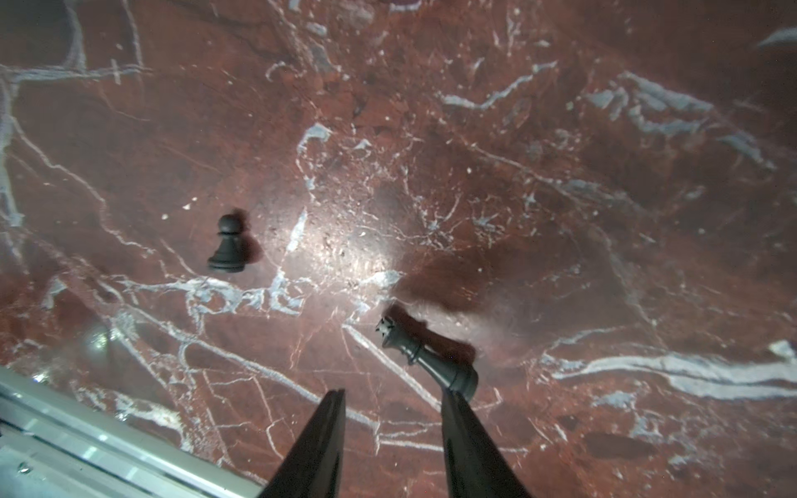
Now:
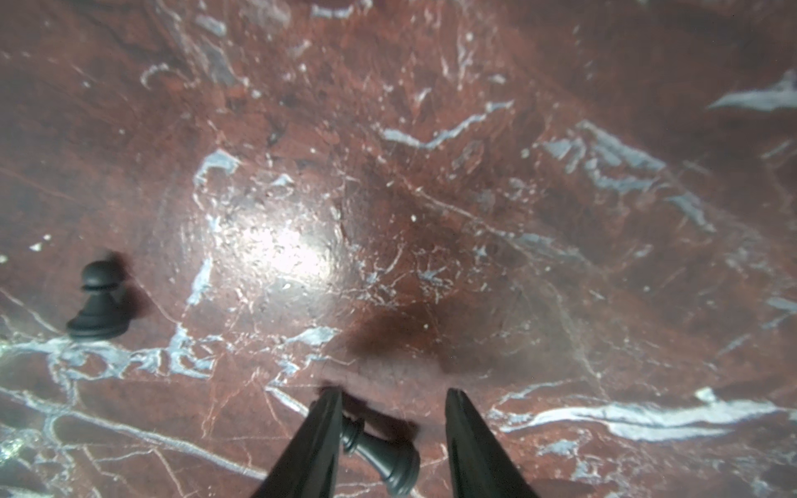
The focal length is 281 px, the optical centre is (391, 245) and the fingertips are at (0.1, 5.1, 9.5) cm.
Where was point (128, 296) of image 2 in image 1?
[244, 244]
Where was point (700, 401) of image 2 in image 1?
[775, 356]
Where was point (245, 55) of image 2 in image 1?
[339, 48]
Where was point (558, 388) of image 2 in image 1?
[611, 334]
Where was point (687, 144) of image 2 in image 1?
[735, 83]
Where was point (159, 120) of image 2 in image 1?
[276, 104]
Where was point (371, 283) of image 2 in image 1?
[432, 230]
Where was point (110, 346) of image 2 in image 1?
[229, 286]
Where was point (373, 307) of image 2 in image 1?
[434, 252]
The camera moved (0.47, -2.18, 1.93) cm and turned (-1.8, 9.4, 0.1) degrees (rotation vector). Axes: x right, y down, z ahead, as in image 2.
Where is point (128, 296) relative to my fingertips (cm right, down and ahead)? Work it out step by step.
Match in image 1: (244, 244)
Lens distortion: small
Without the rotation = (244, 244) rotated by (1.8, -9.4, -0.1) degrees = (179, 235)
Disparity in y = 235 − 296 = -61 px
Pixels from centre = 235 − 245 = -10 px
Depth = (focal length × move down − pixels from centre × move ahead) ÷ disparity = (281 × (-2.18) − (-10) × 1.93) ÷ (-61) = (-612.58 − (-19.3)) ÷ (-61) = -593.28 ÷ (-61) = 9.7 cm
Right of the camera = (x − centre x) × depth ÷ focal length = (128 − 391) × 9.7 ÷ 281 = -9.1 cm
Down from the camera = (y − centre y) × depth ÷ focal length = (296 − 245) × 9.7 ÷ 281 = 1.8 cm
Offset = (right, down, depth) − fingertips = (-9.1, 1.8, 9.7) − (0.1, 5.1, 9.5) = (-9.2, -3.3, 0.2) cm
Between the fingers? no
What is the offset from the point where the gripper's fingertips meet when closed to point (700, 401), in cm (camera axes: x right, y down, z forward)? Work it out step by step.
Match in image 1: (775, 356)
Lens distortion: small
Without the rotation = (775, 356) rotated by (1.8, -9.4, -0.1) degrees = (663, 327)
Disparity in y = 327 − 401 = -74 px
Pixels from centre = 327 − 245 = 82 px
Depth = (focal length × move down − pixels from centre × move ahead) ÷ disparity = (281 × (-2.18) − 82 × 1.93) ÷ (-74) = (-612.58 − 158.26) ÷ (-74) = -770.84 ÷ (-74) = 10.4 cm
Right of the camera ≈ 11.5 cm
Down from the camera ≈ 5.4 cm
Offset = (right, down, depth) − fingertips = (11.5, 5.4, 10.4) − (0.1, 5.1, 9.5) = (11.4, 0.3, 0.9) cm
Between the fingers? no
